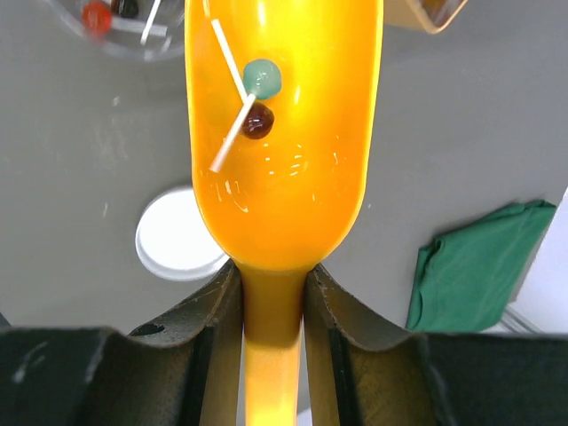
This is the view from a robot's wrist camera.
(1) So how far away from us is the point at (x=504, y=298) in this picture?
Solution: 58.5 centimetres.
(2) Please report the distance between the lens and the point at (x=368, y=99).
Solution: 10.6 centimetres from the camera.
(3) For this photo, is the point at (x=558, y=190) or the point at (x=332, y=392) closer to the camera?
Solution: It looks like the point at (x=332, y=392) is nearer.
